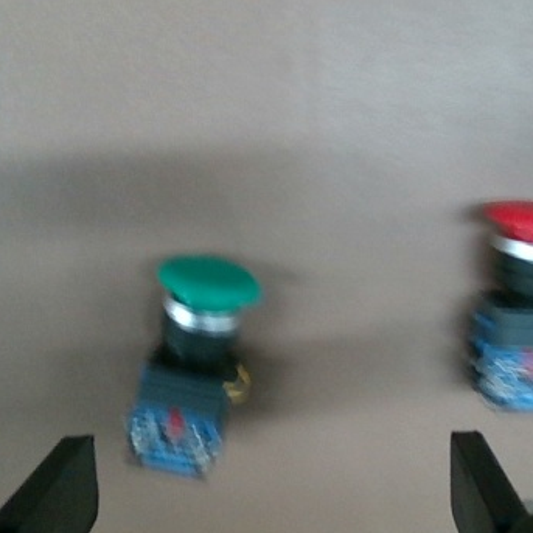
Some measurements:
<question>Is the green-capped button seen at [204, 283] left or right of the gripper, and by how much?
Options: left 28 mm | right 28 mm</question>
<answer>left 28 mm</answer>
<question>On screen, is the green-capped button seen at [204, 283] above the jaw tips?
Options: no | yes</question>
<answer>yes</answer>
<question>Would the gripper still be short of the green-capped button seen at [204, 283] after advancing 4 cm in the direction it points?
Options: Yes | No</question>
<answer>Yes</answer>
